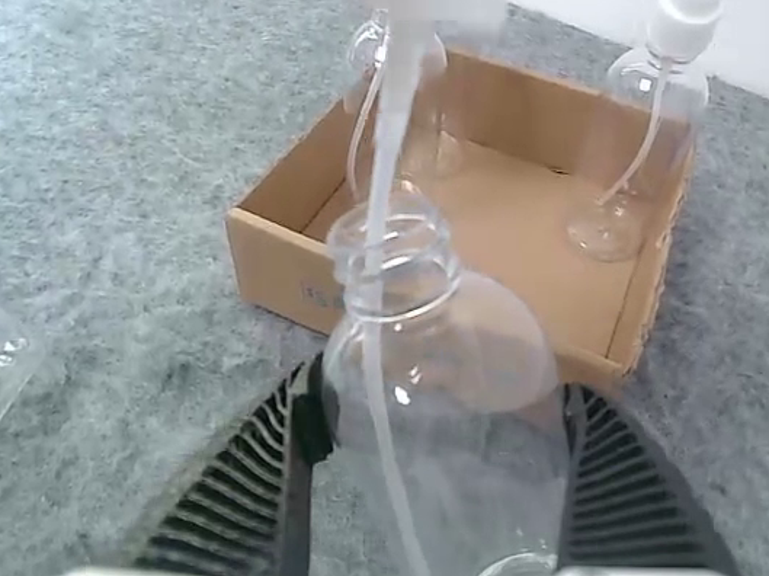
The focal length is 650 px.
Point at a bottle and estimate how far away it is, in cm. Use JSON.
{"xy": [656, 82], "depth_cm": 25.5}
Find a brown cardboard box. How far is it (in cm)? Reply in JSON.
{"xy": [524, 121], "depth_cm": 34.3}
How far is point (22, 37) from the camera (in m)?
0.399
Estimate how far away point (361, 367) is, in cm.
12.2
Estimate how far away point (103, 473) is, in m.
0.232
